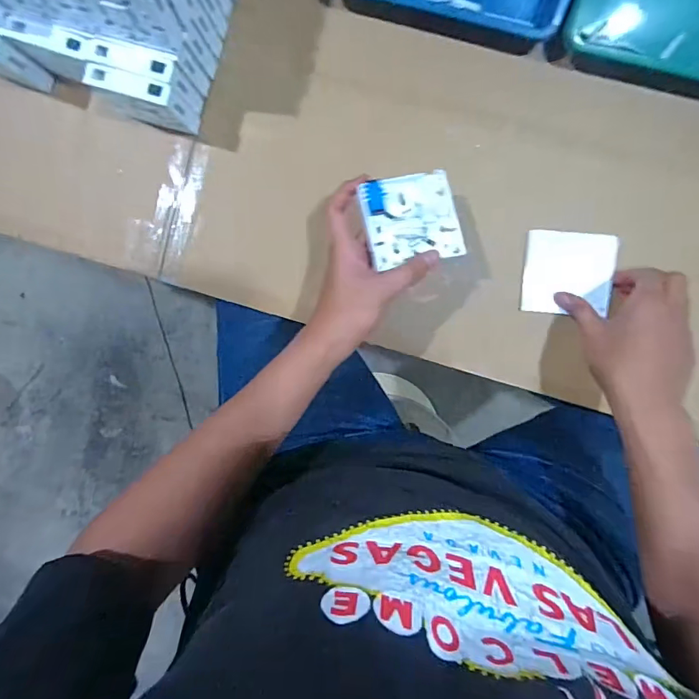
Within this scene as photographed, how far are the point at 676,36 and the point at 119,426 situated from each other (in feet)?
4.71

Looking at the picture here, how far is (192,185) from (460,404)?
0.94 meters

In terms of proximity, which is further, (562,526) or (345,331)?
(562,526)

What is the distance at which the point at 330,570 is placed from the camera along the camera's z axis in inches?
11.08

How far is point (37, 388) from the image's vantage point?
1286 mm

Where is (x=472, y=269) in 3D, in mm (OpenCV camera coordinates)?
(131, -88, 494)

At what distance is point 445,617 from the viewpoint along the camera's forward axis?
262mm

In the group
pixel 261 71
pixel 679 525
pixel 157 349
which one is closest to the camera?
pixel 679 525

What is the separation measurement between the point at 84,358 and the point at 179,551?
1123mm

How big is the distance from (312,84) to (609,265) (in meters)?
0.37

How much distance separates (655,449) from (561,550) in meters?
0.15

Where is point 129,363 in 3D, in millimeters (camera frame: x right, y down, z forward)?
(-640, 37, 1289)

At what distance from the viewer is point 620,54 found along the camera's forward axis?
457 mm

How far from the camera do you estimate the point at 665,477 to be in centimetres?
38.5

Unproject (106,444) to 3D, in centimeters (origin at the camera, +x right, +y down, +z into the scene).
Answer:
(-72.6, 27.6, 133.2)

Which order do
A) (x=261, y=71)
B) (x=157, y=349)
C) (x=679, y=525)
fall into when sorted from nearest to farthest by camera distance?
(x=679, y=525) → (x=261, y=71) → (x=157, y=349)

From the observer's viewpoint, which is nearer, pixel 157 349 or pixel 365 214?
pixel 365 214

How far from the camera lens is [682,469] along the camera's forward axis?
38.6 centimetres

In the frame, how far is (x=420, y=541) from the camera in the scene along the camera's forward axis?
12.29 inches

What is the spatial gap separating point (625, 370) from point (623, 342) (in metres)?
0.03

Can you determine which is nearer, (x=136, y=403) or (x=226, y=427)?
(x=226, y=427)

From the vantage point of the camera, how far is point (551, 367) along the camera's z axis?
1.695 ft

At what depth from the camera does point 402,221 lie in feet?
1.44
